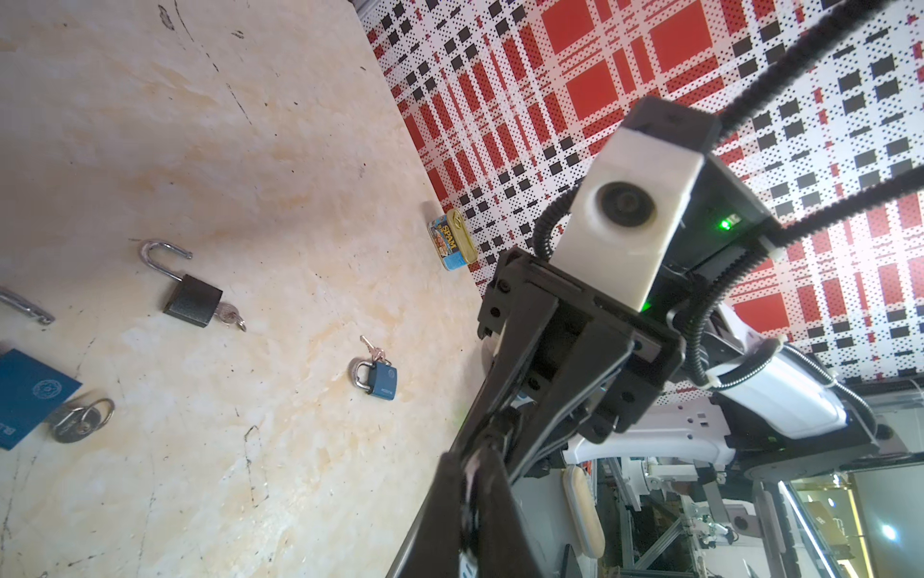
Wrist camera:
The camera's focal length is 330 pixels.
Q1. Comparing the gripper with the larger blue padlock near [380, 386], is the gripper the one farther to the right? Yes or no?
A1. Yes.

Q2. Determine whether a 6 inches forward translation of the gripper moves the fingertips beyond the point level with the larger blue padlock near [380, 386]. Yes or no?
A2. No.

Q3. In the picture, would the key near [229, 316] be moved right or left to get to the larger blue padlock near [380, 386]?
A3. right

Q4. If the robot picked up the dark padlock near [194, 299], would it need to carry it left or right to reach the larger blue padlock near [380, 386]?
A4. right

